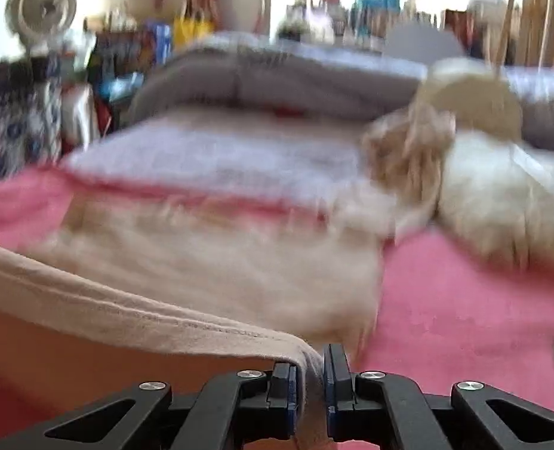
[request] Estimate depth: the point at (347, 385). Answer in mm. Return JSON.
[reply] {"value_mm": 97}
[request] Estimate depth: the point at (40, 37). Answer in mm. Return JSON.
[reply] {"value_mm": 1323}
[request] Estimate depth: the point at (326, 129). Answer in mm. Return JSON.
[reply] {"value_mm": 996}
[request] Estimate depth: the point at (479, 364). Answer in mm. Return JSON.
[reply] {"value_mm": 337}
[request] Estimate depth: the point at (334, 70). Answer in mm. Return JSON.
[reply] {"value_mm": 1037}
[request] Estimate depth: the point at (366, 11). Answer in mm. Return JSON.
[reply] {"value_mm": 2702}
